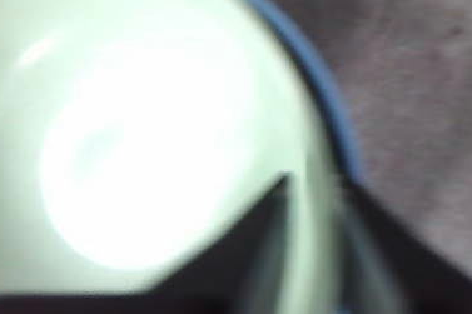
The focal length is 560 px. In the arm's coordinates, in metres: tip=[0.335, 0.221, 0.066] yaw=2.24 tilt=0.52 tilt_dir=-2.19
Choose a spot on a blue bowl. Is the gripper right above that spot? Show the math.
Blue bowl: pixel (331, 118)
Spot straight below the gripper: (313, 185)
Offset right in the picture: about 0.002 m
Offset up in the picture: about 0.017 m
Picture right, in the arm's axes = (cos(yaw), sin(yaw)) = (cos(2.24), sin(2.24)) = (-0.620, 0.784)
Picture up, in the arm's axes = (-sin(yaw), cos(yaw)) = (-0.784, -0.620)
Move = offset right * picture right + offset up * picture up = 0.002 * (-0.620, 0.784) + 0.017 * (-0.784, -0.620) = (-0.015, -0.009) m
Goal = tip + move = (0.335, 0.221) + (-0.015, -0.009) = (0.320, 0.212) m
Length of the move = sqrt((-0.015)^2 + (-0.009)^2) = 0.017 m
Lined up (within 0.02 m)? 0.017 < 0.02, so yes
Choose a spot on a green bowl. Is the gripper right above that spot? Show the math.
Green bowl: pixel (92, 128)
Spot straight below the gripper: (313, 185)
Offset right in the picture: about -0.074 m
Offset up in the picture: about 0.014 m
Picture right, in the arm's axes = (cos(yaw), sin(yaw)) = (cos(2.24), sin(2.24)) = (-0.620, 0.784)
Picture up, in the arm's axes = (-sin(yaw), cos(yaw)) = (-0.784, -0.620)
Move = offset right * picture right + offset up * picture up = -0.074 * (-0.620, 0.784) + 0.014 * (-0.784, -0.620) = (0.035, -0.067) m
Goal = tip + move = (0.335, 0.221) + (0.035, -0.067) = (0.370, 0.154) m
Length of the move = sqrt(0.035^2 + (-0.067)^2) = 0.076 m
Lined up (within 0.02 m)? 0.076 >= 0.02, so no
